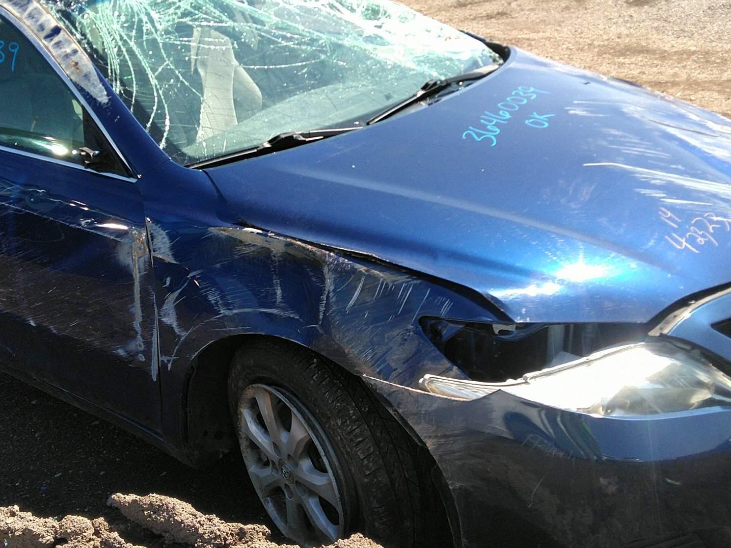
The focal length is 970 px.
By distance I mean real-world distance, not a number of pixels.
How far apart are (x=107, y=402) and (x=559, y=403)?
1543 mm

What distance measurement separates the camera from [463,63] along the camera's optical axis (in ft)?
11.8

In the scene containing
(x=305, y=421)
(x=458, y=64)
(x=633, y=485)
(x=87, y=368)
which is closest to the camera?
(x=633, y=485)

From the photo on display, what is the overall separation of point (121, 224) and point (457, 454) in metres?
1.18

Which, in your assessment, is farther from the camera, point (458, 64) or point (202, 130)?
point (458, 64)

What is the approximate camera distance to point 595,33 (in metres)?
12.8

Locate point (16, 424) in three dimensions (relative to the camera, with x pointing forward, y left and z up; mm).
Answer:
(3671, 1349, -581)

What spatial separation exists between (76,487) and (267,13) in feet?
5.83

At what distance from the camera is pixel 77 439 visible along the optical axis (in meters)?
3.53

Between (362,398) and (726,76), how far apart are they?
8.24 meters

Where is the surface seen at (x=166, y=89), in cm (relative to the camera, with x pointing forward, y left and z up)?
(293, 61, 56)

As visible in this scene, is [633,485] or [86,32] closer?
[633,485]

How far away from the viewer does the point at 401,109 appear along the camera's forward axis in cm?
309

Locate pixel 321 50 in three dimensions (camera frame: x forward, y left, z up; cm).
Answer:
(336, 15, 77)

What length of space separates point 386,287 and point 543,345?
0.38 metres

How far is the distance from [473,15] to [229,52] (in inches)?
519

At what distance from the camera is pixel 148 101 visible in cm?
286

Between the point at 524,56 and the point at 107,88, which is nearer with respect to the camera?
the point at 107,88

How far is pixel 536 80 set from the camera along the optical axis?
11.3 ft

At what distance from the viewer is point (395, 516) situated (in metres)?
2.40

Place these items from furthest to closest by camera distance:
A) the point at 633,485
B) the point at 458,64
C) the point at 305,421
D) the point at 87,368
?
the point at 458,64 > the point at 87,368 > the point at 305,421 > the point at 633,485

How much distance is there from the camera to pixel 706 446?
2.12 meters

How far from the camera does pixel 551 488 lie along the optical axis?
6.97 ft
